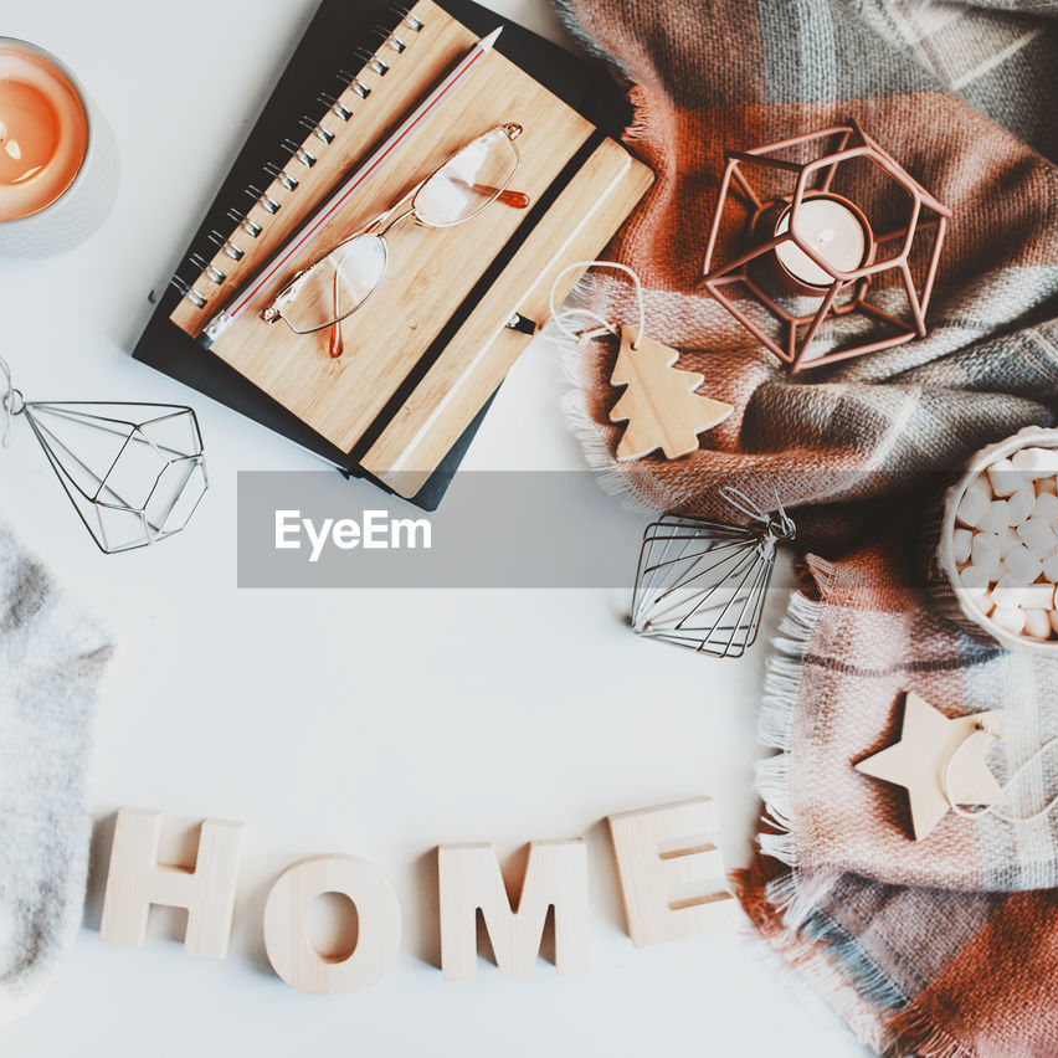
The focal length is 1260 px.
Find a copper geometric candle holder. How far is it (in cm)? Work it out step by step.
Pixel: (826, 245)
Endpoints: (724, 171), (928, 330)
Size in pixels = √((928 − 724)² + (330 − 171)²) = 259 px
True size ≈ 11.4 cm
Depth = focal length × true size / size in pixels = 1260 × 11.4 / 259 = 55.5 cm
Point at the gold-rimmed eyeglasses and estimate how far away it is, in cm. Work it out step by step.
Pixel: (369, 245)
Endpoints: (267, 322), (519, 134)
Size in pixels = √((519 − 267)² + (322 − 134)²) = 314 px
True size ≈ 13.3 cm
Depth = focal length × true size / size in pixels = 1260 × 13.3 / 314 = 53.4 cm
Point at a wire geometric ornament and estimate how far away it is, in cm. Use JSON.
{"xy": [116, 461], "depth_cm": 54.6}
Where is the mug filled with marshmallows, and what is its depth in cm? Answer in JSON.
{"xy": [1049, 539], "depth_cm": 51.2}
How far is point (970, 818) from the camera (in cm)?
55.3
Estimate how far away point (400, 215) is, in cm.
53.9
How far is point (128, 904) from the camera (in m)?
0.53
